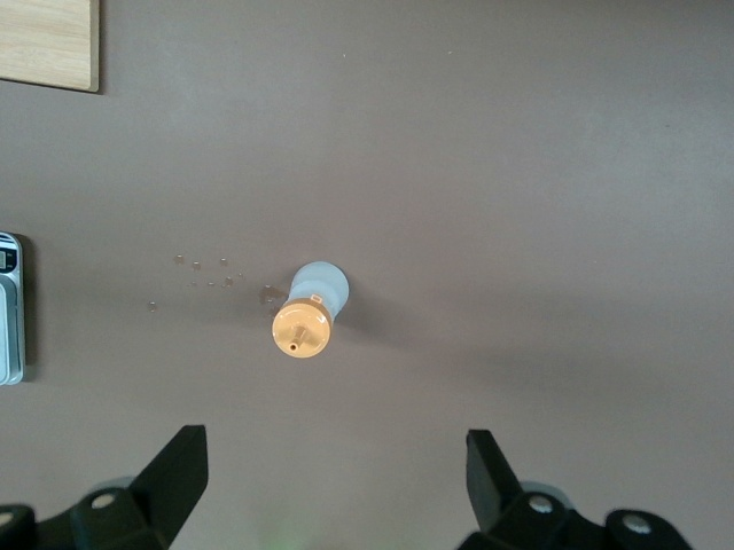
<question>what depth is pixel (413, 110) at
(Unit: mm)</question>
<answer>The camera is 508 millimeters from pixel (413, 110).</answer>
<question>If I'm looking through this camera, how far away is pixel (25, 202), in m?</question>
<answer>Its depth is about 0.548 meters.</answer>
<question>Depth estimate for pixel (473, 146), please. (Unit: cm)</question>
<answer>About 51.5 centimeters.</answer>
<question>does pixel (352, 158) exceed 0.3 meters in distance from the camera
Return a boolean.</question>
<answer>True</answer>
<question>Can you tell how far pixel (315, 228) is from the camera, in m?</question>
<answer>Depth: 0.543 meters.</answer>
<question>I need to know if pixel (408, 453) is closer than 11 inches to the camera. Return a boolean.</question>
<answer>False</answer>
